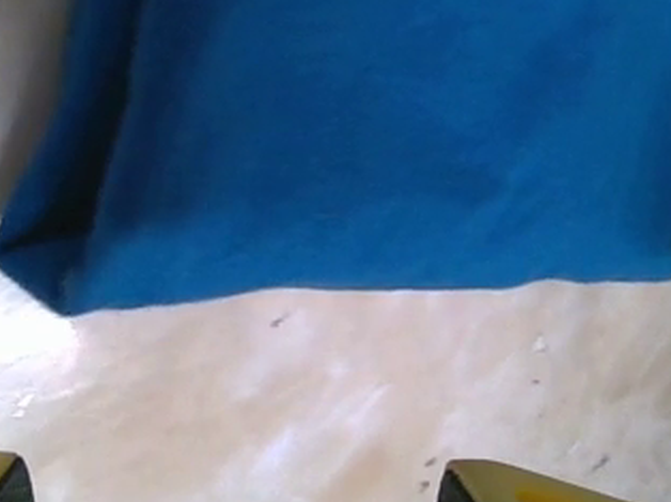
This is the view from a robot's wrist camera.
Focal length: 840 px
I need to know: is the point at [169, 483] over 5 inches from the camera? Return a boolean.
True
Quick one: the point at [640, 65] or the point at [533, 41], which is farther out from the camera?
The point at [640, 65]
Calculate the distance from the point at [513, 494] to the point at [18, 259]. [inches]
Roughly 3 inches
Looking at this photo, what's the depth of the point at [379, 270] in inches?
Roughly 6 inches
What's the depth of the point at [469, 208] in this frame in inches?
Roughly 7 inches
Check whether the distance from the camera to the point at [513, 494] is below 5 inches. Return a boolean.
True
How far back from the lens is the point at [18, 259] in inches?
Roughly 4 inches
